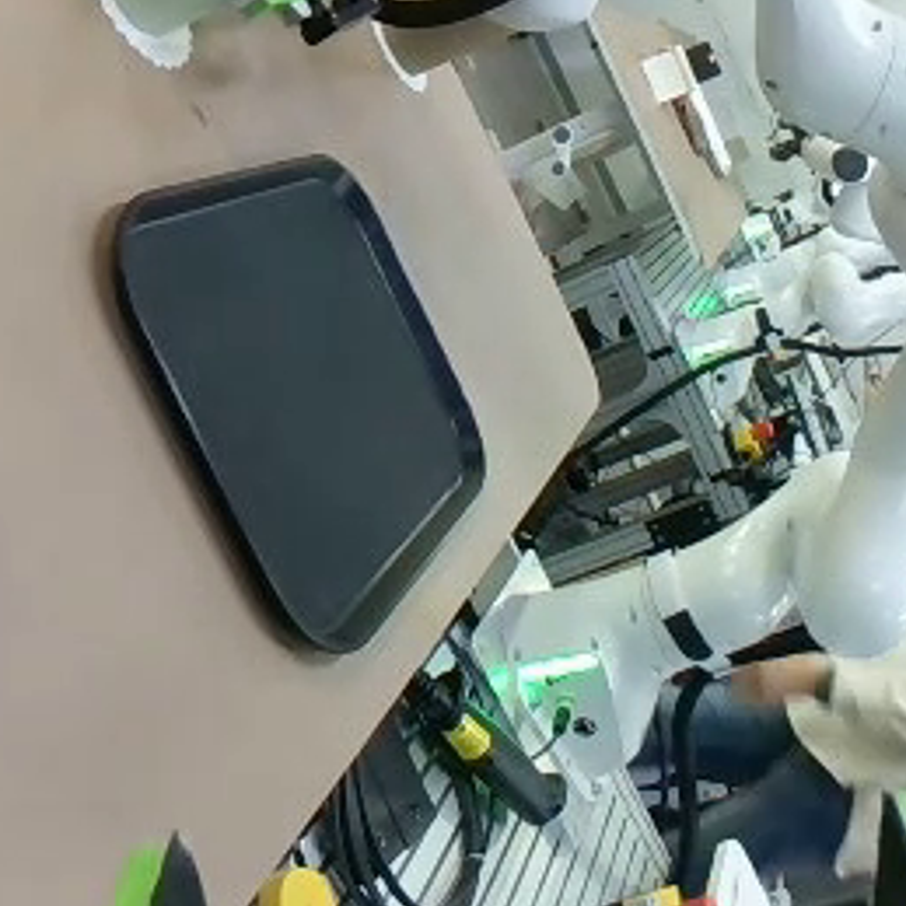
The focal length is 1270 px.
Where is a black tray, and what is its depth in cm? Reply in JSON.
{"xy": [278, 327], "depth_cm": 73.5}
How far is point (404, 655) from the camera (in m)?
0.72
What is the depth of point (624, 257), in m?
3.05
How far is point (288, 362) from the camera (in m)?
0.73
